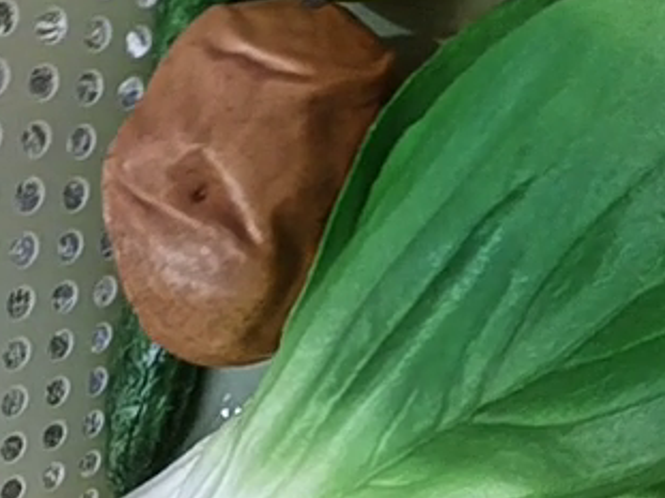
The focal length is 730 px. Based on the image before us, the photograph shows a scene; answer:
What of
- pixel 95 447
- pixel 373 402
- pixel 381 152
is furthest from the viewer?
pixel 95 447

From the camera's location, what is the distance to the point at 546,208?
98mm

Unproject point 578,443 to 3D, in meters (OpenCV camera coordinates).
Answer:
(0.035, 0.027, 0.098)

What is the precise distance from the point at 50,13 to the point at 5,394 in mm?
103

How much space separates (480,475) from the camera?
0.363 ft

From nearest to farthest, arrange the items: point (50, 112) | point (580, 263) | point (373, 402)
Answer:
point (580, 263)
point (373, 402)
point (50, 112)

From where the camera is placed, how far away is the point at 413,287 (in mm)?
113

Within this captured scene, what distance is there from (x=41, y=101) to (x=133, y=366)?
0.260 feet

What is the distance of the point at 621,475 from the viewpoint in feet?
0.318

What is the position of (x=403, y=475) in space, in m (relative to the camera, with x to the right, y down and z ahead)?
(0.012, 0.038, 0.119)

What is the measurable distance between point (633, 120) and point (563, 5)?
0.083 feet

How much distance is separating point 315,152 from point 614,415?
7.7 cm

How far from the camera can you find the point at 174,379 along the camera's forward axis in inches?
8.08

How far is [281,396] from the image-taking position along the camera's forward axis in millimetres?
136

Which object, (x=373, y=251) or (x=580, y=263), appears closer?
(x=580, y=263)

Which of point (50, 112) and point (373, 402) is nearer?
point (373, 402)

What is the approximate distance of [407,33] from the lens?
18.1cm

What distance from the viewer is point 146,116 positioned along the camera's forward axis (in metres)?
0.147

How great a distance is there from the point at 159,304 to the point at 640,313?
101mm

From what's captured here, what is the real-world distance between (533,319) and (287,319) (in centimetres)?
6.8

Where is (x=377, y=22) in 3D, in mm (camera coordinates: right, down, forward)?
(12, -59, 184)

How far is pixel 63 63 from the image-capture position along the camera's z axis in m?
0.176

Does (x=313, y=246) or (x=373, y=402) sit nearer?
(x=373, y=402)
